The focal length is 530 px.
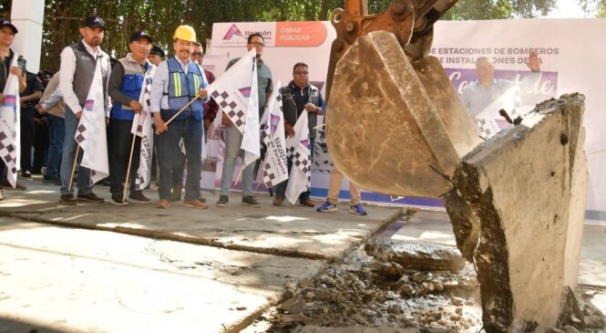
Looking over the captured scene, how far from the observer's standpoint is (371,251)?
371 centimetres

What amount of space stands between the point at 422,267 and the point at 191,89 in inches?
120

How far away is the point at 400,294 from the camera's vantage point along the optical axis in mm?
2840

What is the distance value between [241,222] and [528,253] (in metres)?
3.11

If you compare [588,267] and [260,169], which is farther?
[260,169]

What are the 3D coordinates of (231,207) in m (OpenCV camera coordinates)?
(-0.78, 0.45, 5.81)

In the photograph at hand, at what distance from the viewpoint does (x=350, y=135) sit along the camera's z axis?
197cm

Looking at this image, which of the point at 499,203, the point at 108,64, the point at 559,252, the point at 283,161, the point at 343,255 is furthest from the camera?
the point at 283,161

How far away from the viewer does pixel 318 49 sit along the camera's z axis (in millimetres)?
7289

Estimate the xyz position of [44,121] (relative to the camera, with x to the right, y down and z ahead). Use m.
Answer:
(-4.10, -0.71, 8.34)

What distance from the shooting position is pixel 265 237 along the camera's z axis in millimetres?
3938

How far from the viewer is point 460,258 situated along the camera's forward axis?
134 inches

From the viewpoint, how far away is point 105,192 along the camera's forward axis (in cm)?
658

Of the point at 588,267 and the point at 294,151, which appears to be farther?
the point at 294,151

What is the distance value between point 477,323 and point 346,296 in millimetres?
651

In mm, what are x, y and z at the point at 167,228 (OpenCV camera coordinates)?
(-1029, 469, 3988)

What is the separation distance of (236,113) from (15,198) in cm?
236

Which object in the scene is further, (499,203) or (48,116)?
(48,116)

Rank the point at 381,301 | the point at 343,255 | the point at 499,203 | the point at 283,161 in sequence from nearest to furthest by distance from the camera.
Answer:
the point at 499,203, the point at 381,301, the point at 343,255, the point at 283,161

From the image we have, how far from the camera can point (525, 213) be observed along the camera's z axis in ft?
5.93

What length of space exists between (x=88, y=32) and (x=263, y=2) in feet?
43.4

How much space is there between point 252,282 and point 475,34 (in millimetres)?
5191

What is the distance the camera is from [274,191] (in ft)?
25.5
